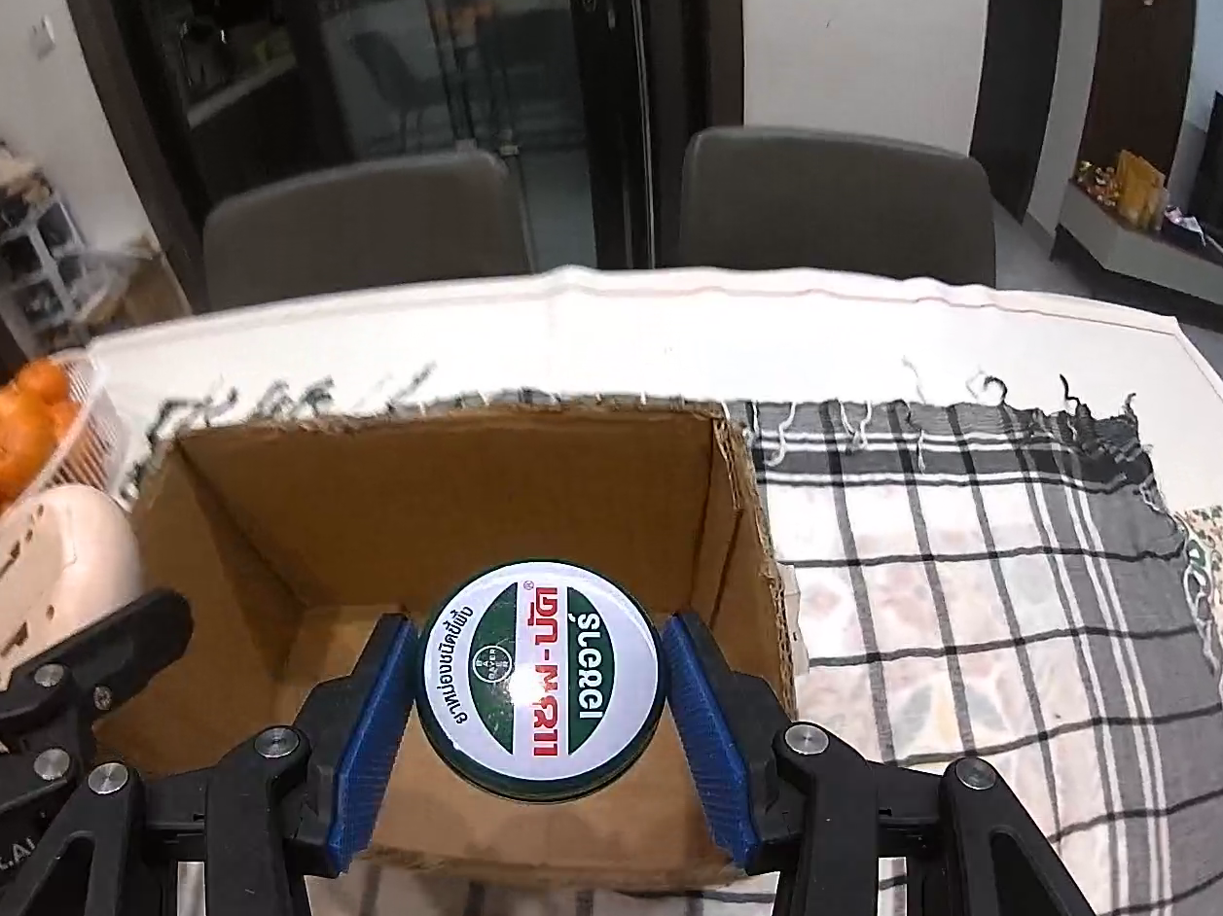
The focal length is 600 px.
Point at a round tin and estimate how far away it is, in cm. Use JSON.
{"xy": [540, 679], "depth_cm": 10.5}
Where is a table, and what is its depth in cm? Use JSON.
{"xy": [628, 319], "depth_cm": 48.0}
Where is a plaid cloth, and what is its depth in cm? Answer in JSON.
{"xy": [968, 581], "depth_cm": 28.6}
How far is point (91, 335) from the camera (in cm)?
135.2
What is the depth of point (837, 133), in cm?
49.9
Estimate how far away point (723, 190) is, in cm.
52.0
